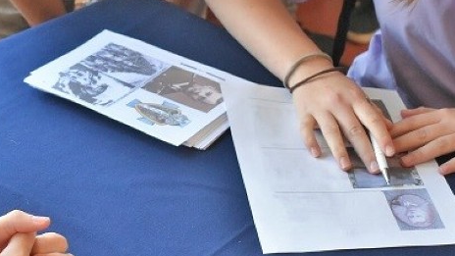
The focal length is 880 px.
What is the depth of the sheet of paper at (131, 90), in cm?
120.6
